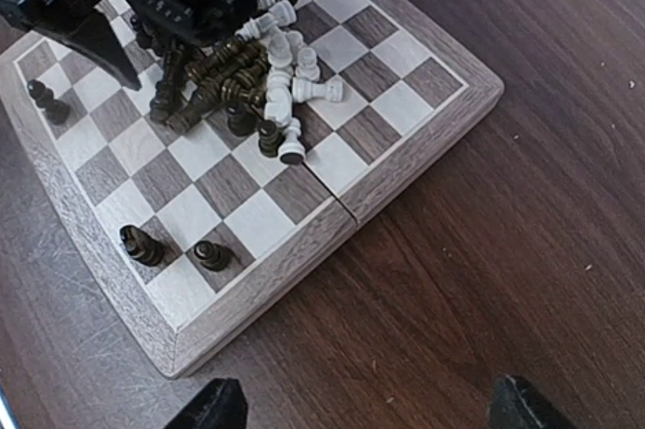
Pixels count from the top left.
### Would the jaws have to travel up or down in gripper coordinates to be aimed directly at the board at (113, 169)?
Down

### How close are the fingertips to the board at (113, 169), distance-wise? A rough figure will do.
About 24 centimeters

